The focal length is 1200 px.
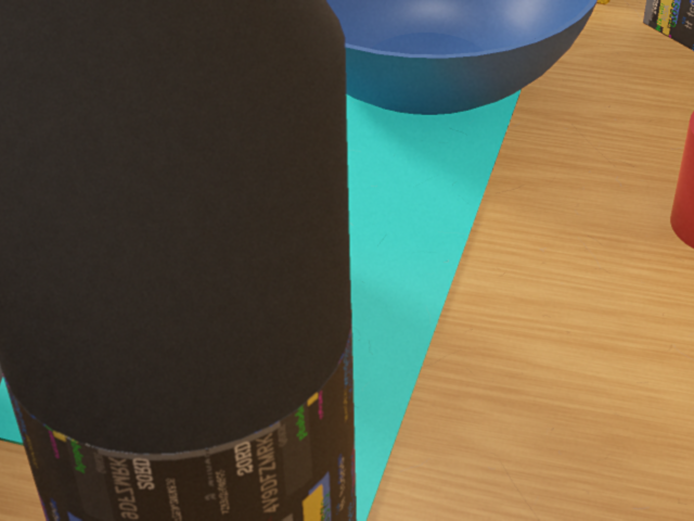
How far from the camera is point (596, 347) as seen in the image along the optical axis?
1.674 ft

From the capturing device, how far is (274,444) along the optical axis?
281mm

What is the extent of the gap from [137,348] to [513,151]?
0.398m

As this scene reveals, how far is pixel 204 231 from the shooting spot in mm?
232

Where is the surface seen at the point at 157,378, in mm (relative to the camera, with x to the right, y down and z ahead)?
(-40, 25, 255)

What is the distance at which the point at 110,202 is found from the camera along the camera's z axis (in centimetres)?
22.4

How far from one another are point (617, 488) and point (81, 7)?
0.312 meters

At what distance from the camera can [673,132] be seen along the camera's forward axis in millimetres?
628

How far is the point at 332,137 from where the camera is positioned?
0.248 m

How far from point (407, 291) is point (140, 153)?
0.325m

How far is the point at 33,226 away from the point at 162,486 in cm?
7.7

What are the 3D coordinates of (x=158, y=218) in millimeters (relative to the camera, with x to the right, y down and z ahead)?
(-35, -8, 227)

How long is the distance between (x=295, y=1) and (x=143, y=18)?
3.4cm

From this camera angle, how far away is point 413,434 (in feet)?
1.562

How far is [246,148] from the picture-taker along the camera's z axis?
226mm

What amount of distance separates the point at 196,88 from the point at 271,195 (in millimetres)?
28

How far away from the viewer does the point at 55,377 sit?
0.261m

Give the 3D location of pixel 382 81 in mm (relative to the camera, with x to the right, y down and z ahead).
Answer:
(17, -86, 583)
